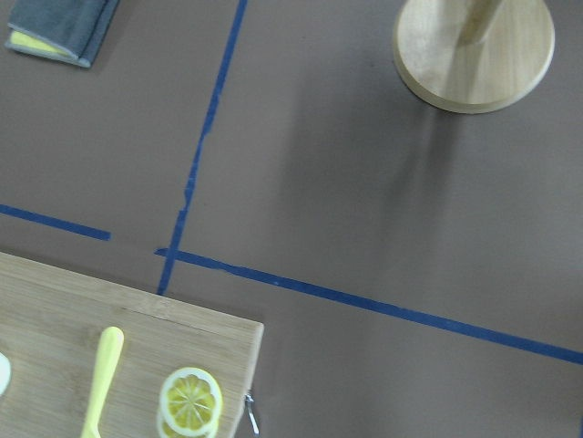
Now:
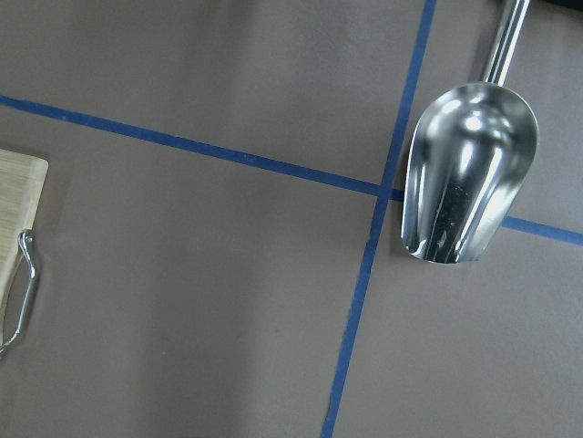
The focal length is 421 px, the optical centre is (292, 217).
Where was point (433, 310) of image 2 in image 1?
out of view
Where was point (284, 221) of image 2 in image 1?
[493, 389]
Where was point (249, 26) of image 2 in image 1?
[446, 197]
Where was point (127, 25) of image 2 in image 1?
[332, 198]
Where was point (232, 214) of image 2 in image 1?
[439, 381]
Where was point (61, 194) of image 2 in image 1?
[275, 356]
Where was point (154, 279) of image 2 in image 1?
out of view
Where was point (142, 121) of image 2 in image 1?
[348, 288]
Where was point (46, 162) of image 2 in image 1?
[262, 325]
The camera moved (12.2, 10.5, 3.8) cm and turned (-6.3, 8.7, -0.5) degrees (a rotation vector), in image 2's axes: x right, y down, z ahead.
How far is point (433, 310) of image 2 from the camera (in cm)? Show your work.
Same point in image 1: out of view, so can't triangulate
Estimated depth ≈ 36.3 cm
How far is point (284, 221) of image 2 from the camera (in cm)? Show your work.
Same point in image 1: (493, 389)
Lens distortion: small
With the camera's turn undone = (493, 389) rotated by (6.3, -8.7, 0.5) degrees = (412, 330)
Parallax in x = 412 - 284 = 128 px
Pixels from centre = 412 - 292 = 120 px
Depth = (focal length · move right - pixels from centre · move ahead) / parallax = (421 · 12.2 - 120 · 3.8) / 128 = (5136.2 - 456) / 128 = 4680.2 / 128 = 36.6 cm
